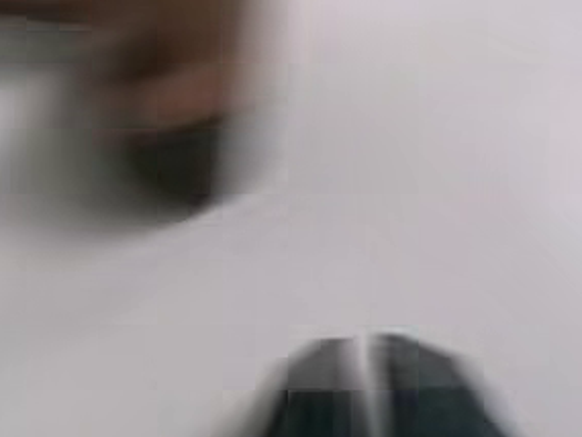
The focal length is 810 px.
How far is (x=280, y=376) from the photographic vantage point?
0.338 feet

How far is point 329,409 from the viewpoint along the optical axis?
79 millimetres

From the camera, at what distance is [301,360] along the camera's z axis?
9.9 centimetres

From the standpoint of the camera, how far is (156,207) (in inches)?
4.78

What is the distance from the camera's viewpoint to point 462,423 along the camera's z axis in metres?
0.07

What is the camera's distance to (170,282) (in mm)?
115

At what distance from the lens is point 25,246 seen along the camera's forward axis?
0.12 m

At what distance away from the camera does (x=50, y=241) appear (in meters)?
0.12
